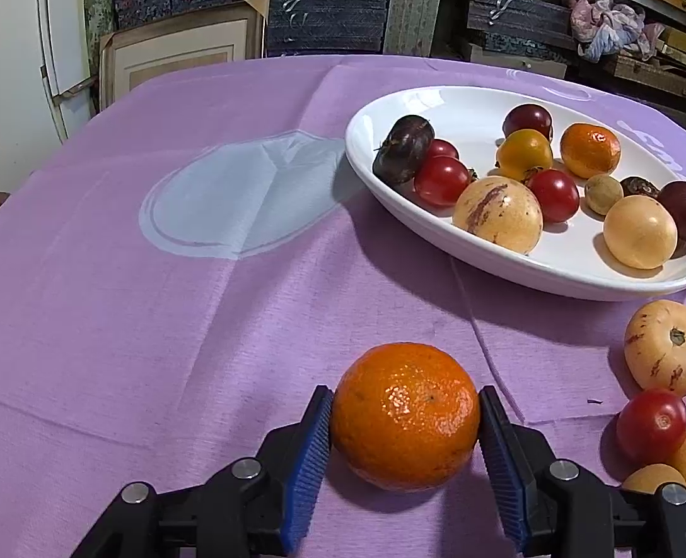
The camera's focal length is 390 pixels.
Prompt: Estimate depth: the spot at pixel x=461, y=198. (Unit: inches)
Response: around 6.9 inches

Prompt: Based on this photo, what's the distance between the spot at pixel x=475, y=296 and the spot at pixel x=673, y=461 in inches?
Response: around 4.7 inches

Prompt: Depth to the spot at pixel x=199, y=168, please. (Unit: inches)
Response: around 11.3 inches

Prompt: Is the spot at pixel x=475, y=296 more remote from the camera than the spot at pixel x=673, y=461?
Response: yes

